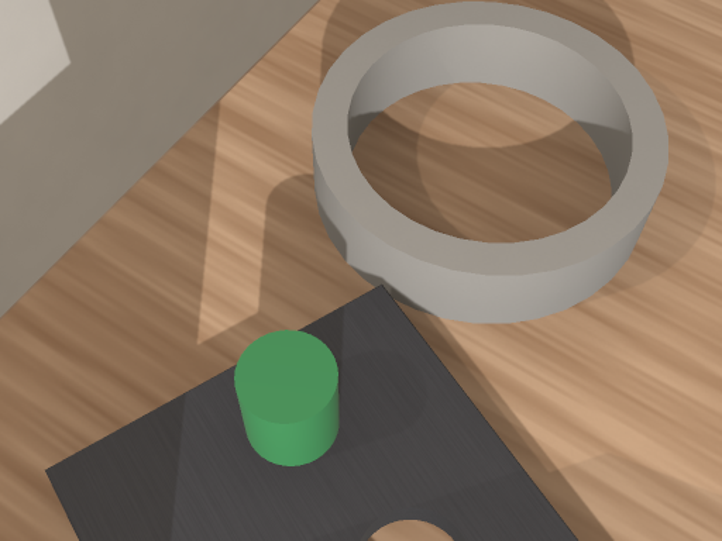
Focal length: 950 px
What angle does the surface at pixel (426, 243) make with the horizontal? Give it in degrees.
About 0 degrees
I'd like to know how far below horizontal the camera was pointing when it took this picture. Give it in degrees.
About 58 degrees
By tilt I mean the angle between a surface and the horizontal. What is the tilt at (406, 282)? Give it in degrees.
About 90 degrees
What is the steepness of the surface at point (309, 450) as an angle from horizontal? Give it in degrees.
About 90 degrees
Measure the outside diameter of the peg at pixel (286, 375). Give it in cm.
About 2.2 cm
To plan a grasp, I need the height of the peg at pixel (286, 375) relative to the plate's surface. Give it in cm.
About 2.5 cm
